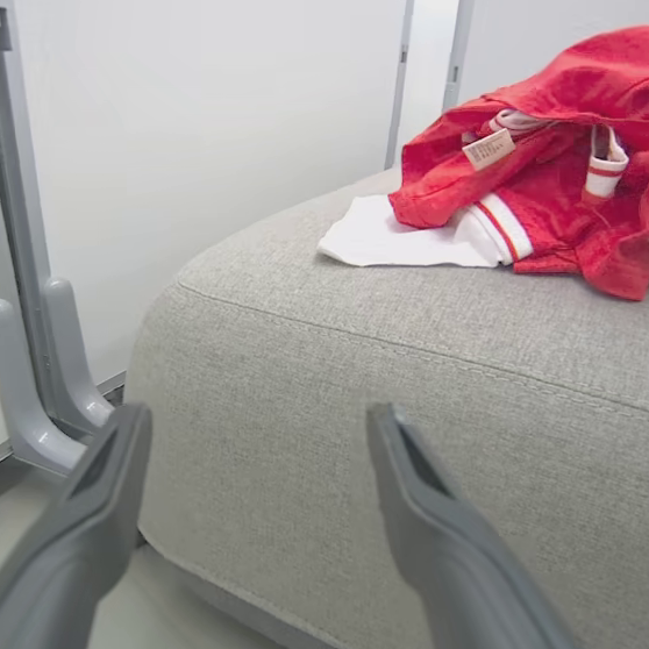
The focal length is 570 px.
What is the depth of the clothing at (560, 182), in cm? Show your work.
Physical size ≈ 14.0 cm
Edge pixels: (549, 273), (578, 43)
Size in pixels = √((578 − 549)² + (273 − 43)²) = 232 px
Distance = focal length × physical size ÷ size in pixels = 570 × 14.0 ÷ 232 = 34.4 cm
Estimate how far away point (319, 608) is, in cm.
38.7
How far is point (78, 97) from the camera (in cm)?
60.8
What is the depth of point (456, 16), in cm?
123.9
